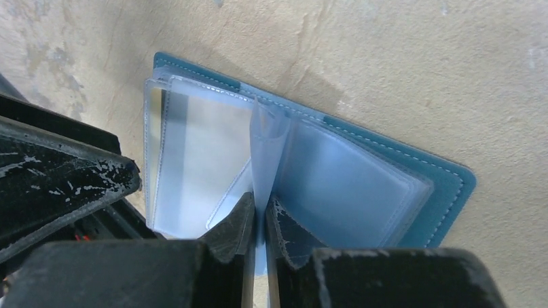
Q: How far sideways must you move the gripper to be aligned with the teal cover at (448, 186)?
A: Best guess: 68 mm to the right.
Q: Quick one: depth of the teal cover at (448, 186)?
A: About 106 mm.
